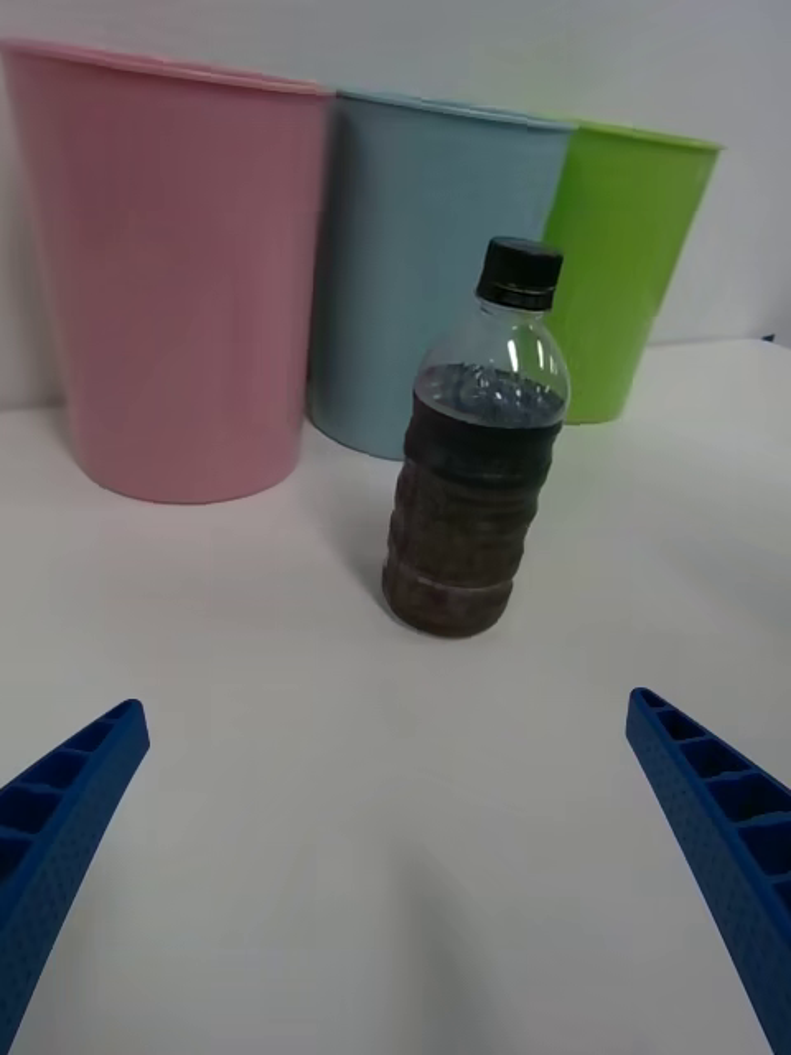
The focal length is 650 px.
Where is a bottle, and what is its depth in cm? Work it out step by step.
Position in the image: (475, 459)
Edges: (418, 631), (537, 245)
Size in the image = √((537 − 418)² + (631 − 245)²) = 404 px
True size ≈ 18.1 cm
Distance = focal length × true size ÷ size in the image = 650 × 18.1 ÷ 404 = 29.1 cm
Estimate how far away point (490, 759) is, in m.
0.258
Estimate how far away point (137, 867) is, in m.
0.207
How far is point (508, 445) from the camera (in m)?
0.264
